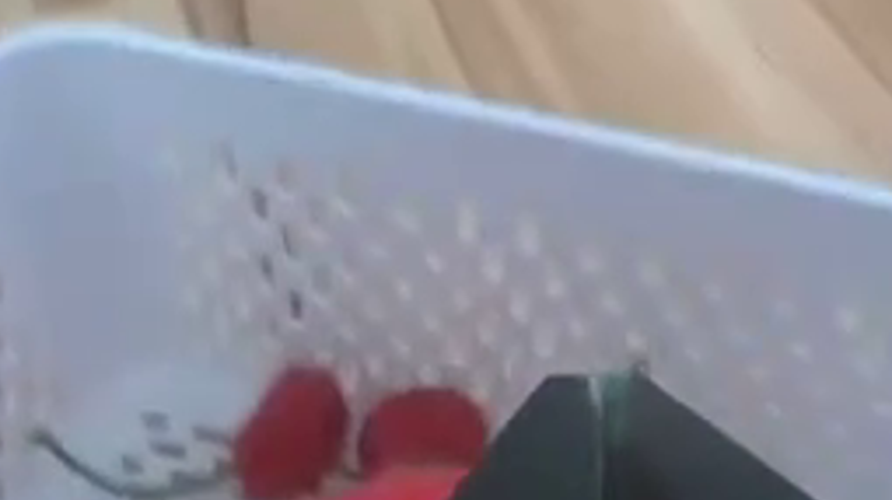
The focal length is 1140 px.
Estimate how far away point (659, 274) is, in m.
0.189
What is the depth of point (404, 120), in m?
0.182
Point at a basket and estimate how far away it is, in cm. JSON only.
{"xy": [134, 222], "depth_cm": 21.7}
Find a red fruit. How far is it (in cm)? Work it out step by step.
Position in the image: (288, 442)
Edges: (254, 415), (335, 464)
Size in the image = sqrt((335 - 254)^2 + (464 - 415)^2) = 95 px
Actual size: about 1.9 cm
Depth = focal length * actual size / size in the image = 1140 * 1.9 / 95 = 22.8 cm
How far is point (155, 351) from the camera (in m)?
0.241
